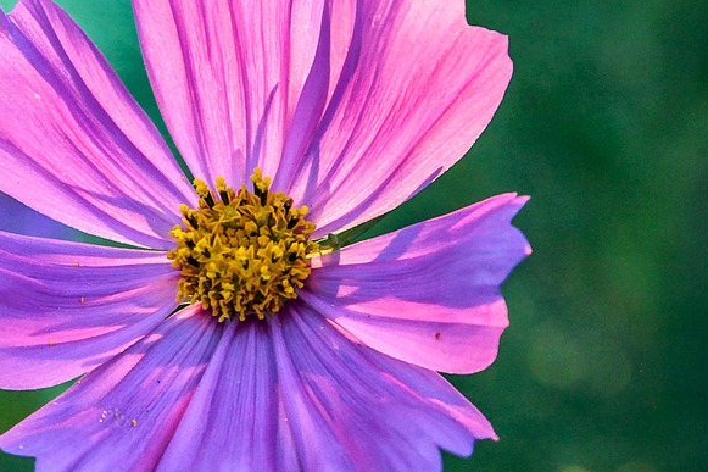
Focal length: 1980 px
[request] How far away does the flower disc florets @ column 241, row 249 sit from the point where this was shot (cm)? Round it. Digits only.
[reply] 22
[request] How far away does the magenta petal @ column 228, row 25 sit from the point where this was shot (cm)? Round it. Digits only.
[reply] 22
[request] How far away does the cosmos flower @ column 232, row 234 sit from the point where this was shot (cm)? Round it. Digits only.
[reply] 22
[request] How far away does the spot at column 282, row 334 sit from the point where this was shot (cm)? Round it. Digits only.
[reply] 22
[request] How far away does the spot at column 379, row 362 sit from the point where this was shot (cm)? Round it. Digits only.
[reply] 20
[request] How far away does the spot at column 397, row 159 sit from the point where this was shot (cm)? Round it. Digits only.
[reply] 21
[request] what is distance between the flower disc florets @ column 241, row 249 and the spot at column 282, row 334
Answer in cm. Round it. Digits only.
[reply] 1
[request] please estimate depth for the spot at column 118, row 460
Answer in cm. Round it. Digits only.
[reply] 20
